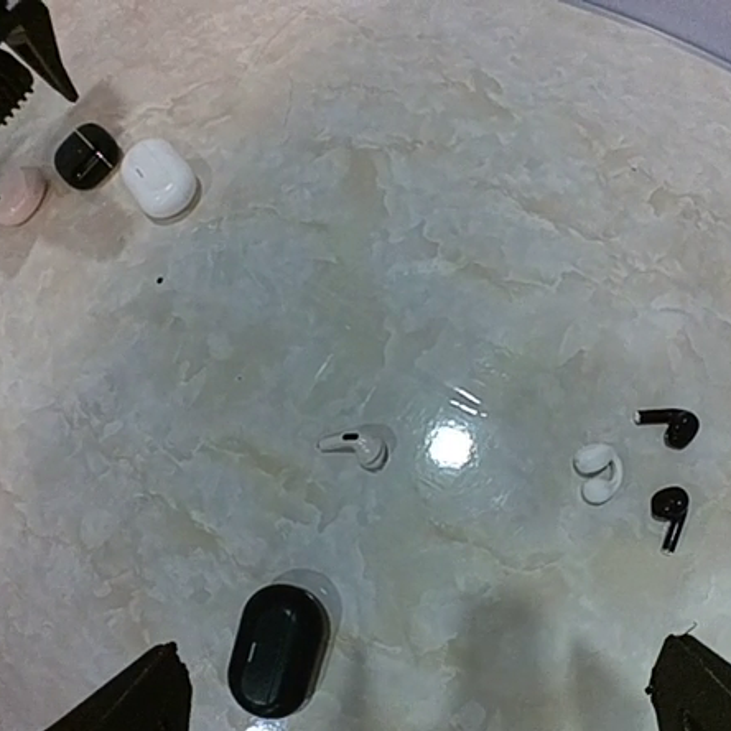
> how far from the black charging case @ (284, 633) are the gripper tips right now
Give it in centimeters. Answer in JSON.
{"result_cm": 15.7}
> how far from the white earbud @ (598, 461) are the gripper tips right now
Give it in centimeters. Answer in JSON.
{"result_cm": 18.4}
> how far from the small black earbud @ (670, 502) are the gripper tips right now
Give it in centimeters. Answer in JSON.
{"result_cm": 19.2}
